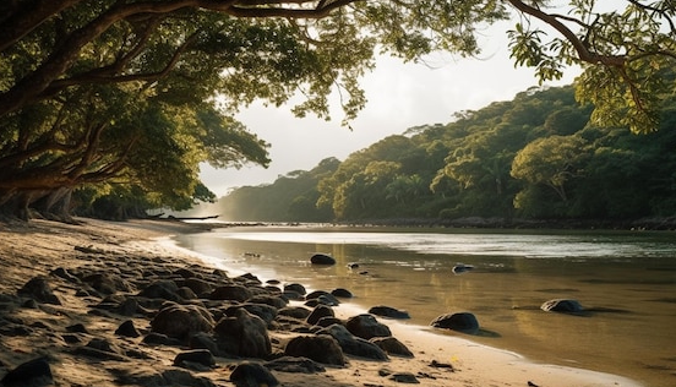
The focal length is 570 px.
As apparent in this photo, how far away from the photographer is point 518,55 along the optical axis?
7.04 metres

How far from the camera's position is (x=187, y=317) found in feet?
19.4

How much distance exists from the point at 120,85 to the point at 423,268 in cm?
1033

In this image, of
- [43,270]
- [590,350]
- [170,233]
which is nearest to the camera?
[590,350]

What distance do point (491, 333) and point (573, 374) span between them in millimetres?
2211

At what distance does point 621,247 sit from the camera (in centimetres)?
2788

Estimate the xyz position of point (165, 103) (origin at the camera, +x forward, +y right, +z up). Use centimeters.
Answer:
(1756, -528, 276)

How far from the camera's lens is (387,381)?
4839mm

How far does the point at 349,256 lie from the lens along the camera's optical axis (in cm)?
2485

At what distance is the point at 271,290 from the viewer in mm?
11121

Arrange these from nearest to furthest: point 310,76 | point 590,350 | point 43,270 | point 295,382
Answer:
point 295,382 → point 590,350 → point 43,270 → point 310,76

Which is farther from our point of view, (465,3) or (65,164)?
(65,164)

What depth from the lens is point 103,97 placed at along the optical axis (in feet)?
45.0

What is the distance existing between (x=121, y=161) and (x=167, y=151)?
7.47 feet

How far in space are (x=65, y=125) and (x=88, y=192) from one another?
2740 cm

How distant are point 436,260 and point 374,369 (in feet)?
54.2

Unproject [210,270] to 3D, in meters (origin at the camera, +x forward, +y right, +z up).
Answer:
(15.53, -3.47, -2.08)

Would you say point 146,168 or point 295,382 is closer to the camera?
point 295,382

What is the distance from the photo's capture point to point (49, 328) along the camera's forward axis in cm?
512

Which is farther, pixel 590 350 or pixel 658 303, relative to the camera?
pixel 658 303

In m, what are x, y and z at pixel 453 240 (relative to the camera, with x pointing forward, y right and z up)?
(39.82, 8.05, -3.28)

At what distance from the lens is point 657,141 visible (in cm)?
6430

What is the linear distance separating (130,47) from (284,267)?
8.56 metres
